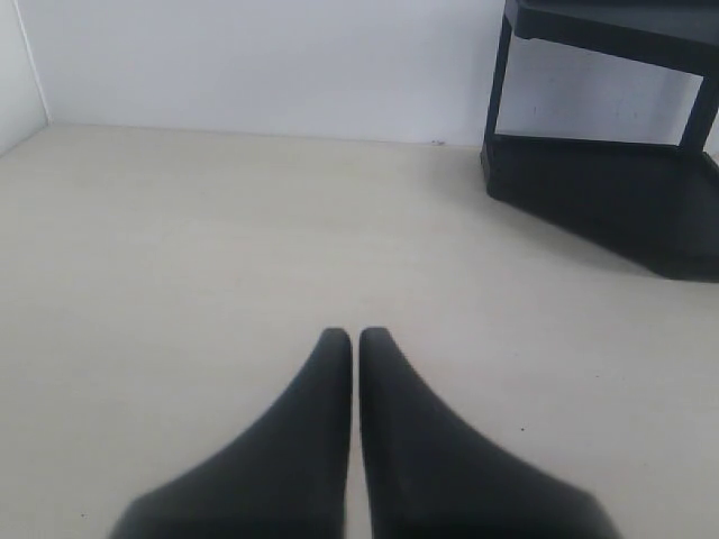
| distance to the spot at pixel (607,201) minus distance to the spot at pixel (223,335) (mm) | 137 |
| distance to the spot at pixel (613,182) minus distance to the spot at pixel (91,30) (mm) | -93 |
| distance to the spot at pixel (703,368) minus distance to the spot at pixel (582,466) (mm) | 65 |
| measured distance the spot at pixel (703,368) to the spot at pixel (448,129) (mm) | 397 |
